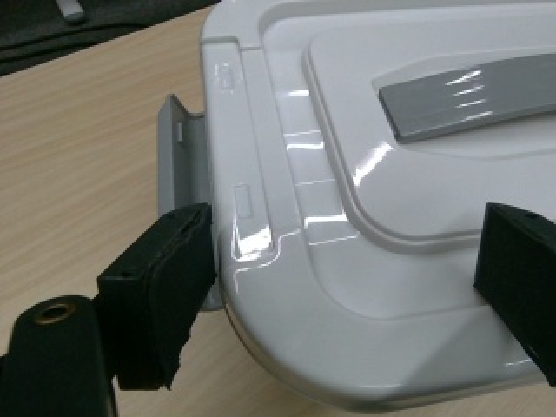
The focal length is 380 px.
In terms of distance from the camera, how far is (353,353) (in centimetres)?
8.0

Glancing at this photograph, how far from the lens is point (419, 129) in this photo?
12.7 cm

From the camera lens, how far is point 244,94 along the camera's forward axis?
0.136m

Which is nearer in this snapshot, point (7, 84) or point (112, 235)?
point (112, 235)

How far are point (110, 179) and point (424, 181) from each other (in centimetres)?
22.9

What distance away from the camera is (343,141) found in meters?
0.129

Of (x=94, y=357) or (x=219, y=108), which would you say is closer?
(x=94, y=357)

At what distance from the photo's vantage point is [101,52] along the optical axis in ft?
1.156

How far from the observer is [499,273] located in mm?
81

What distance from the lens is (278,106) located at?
143mm

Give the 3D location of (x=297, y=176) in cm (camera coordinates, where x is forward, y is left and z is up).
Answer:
(12.2, -0.7, 1.0)

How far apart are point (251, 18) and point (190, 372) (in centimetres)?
18.1

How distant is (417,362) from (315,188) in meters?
0.059

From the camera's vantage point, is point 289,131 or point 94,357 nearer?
point 94,357

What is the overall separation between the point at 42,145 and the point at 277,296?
27.8 centimetres

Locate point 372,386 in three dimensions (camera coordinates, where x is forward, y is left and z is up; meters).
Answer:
(0.076, -0.020, -0.037)

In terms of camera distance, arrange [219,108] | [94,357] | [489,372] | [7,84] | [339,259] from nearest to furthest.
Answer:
1. [94,357]
2. [489,372]
3. [339,259]
4. [219,108]
5. [7,84]

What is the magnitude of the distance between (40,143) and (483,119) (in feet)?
0.984

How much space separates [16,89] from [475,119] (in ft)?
1.157

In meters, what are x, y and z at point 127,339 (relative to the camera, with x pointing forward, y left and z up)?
(0.068, 0.026, -0.023)

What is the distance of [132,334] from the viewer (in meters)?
0.068

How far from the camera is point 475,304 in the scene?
87 millimetres

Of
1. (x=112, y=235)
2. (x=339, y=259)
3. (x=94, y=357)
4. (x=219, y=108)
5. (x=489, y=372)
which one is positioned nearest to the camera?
(x=94, y=357)
